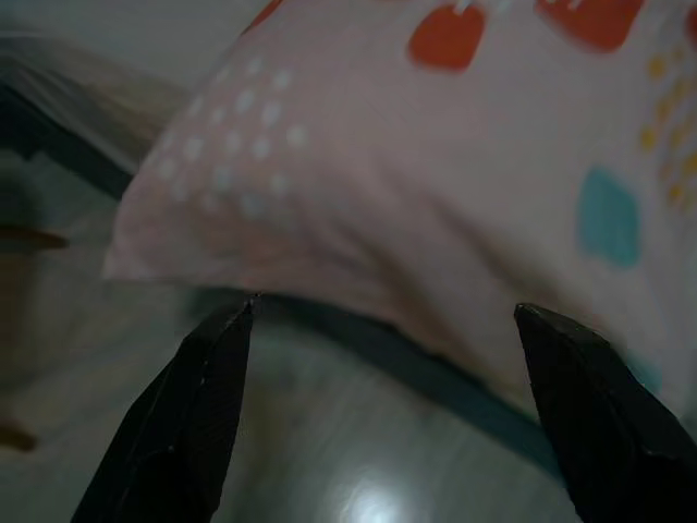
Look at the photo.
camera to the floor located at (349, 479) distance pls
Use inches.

26.0 in

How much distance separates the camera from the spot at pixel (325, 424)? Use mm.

700 mm

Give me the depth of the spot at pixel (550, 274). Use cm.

20.9 cm

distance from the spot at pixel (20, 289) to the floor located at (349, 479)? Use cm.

72.6 cm

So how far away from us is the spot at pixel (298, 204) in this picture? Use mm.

232 mm

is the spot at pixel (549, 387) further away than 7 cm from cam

yep

